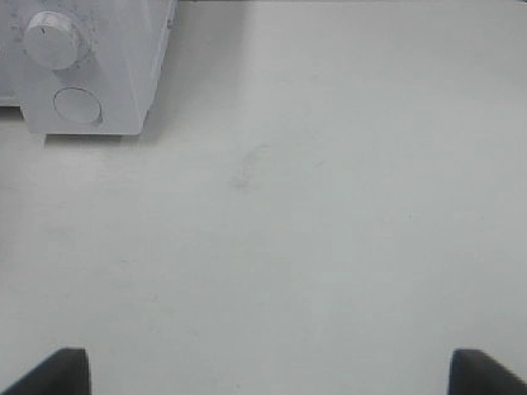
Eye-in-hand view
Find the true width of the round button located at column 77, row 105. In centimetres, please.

Looks like 3.6 centimetres.

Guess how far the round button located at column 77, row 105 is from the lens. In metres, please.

That's 0.497 metres.

